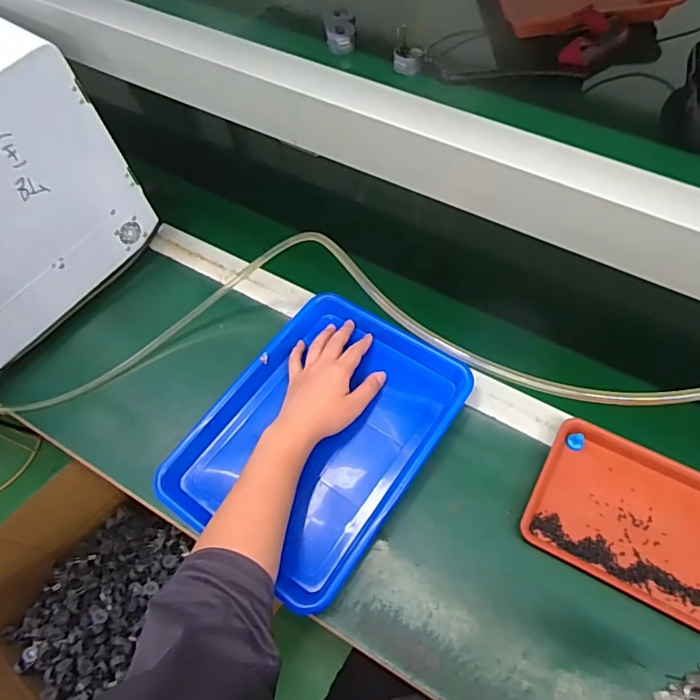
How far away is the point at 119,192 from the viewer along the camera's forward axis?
0.69 meters

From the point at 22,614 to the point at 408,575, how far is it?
3.240ft

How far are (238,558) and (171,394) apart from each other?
30.9 cm

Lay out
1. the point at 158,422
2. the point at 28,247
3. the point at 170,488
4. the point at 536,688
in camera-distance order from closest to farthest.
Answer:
1. the point at 536,688
2. the point at 170,488
3. the point at 28,247
4. the point at 158,422

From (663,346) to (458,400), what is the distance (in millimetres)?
361

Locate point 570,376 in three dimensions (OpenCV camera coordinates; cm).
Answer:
(28.4, 3.6, 61.2)

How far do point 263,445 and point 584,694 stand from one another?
40.7cm

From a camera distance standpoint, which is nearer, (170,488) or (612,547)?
(612,547)

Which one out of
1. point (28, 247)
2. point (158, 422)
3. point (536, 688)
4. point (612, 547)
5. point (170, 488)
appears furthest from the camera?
point (158, 422)

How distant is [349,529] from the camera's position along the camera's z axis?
53.7cm

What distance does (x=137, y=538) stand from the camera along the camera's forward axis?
1.11 m

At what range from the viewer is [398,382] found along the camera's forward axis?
0.61 meters

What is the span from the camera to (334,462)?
0.58 meters

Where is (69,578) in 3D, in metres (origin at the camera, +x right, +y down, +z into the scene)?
(-0.595, 0.489, 1.037)

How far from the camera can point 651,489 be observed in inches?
20.61

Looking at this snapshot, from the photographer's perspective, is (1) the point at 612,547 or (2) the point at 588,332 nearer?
(1) the point at 612,547

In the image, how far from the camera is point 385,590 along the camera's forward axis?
50.6cm

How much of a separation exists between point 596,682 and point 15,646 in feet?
3.83

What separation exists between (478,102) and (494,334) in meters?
0.30

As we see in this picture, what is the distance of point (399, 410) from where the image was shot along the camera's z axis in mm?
598

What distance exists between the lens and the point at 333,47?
46.8 centimetres

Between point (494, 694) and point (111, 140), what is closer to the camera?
point (494, 694)

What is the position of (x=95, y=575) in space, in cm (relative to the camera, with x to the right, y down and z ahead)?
(-54.4, 48.7, 104.2)
